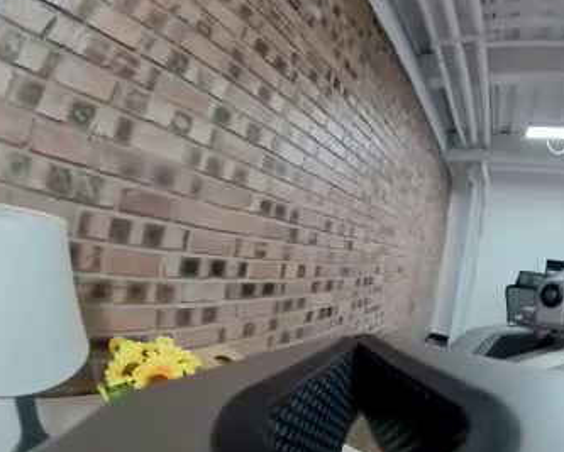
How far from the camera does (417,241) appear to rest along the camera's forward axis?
1.928 meters

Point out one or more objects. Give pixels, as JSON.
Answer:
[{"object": "lamp", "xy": [7, 300]}]

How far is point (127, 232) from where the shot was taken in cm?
49.1

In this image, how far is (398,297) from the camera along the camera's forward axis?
5.619 ft

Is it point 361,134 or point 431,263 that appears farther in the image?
point 431,263

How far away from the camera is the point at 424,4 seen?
92.8 cm

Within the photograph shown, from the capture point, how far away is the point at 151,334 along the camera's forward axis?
0.539 meters

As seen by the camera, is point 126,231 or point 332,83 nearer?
point 126,231

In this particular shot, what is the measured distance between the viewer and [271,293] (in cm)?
79.3

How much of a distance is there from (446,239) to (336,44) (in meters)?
2.894

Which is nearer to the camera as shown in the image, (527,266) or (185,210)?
(185,210)

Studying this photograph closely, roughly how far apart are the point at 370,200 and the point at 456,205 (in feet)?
8.060

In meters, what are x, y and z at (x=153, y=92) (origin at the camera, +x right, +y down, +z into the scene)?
(-0.269, -0.259, 0.473)

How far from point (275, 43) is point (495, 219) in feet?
10.480

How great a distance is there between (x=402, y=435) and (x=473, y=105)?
2465 millimetres

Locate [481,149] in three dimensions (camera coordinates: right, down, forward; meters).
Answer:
(2.309, -0.897, 2.339)

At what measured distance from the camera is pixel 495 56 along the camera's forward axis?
52.20 inches

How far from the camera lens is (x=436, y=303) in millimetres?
2760
